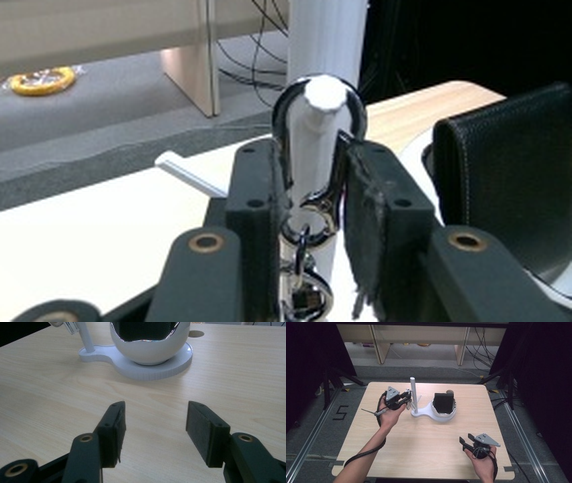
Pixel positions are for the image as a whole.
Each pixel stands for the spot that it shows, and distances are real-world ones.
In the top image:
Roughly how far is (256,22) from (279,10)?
10.2 cm

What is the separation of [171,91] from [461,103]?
164.8cm

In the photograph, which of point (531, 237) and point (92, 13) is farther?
point (92, 13)

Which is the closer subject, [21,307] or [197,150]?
[21,307]

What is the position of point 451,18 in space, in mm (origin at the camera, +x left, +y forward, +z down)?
(-464, 1201, -401)

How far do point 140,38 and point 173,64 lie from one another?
605 millimetres

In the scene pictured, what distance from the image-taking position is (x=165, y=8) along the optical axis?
1.370 meters

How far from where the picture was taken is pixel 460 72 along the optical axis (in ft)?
4.053

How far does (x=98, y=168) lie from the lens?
1494 millimetres

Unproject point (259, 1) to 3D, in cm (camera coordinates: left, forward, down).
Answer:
(9.9, 156.4, -59.3)

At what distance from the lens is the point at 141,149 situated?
1.603 m

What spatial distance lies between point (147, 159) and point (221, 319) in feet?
5.207

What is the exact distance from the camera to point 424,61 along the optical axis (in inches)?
52.38

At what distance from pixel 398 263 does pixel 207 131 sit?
1693 mm

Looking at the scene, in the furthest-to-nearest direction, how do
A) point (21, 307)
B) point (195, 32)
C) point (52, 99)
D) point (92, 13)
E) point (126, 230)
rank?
point (52, 99) > point (195, 32) > point (92, 13) > point (126, 230) > point (21, 307)

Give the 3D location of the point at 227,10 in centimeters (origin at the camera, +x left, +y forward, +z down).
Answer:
(21.0, 151.5, -54.0)

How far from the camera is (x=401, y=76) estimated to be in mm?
1460

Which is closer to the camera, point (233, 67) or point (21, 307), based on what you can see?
point (21, 307)

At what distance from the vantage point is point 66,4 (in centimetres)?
120.2

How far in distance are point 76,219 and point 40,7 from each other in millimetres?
1085

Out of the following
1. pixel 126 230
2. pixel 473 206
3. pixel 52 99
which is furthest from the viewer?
pixel 52 99

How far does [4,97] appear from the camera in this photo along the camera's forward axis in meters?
1.869

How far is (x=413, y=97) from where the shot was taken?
1.863 ft
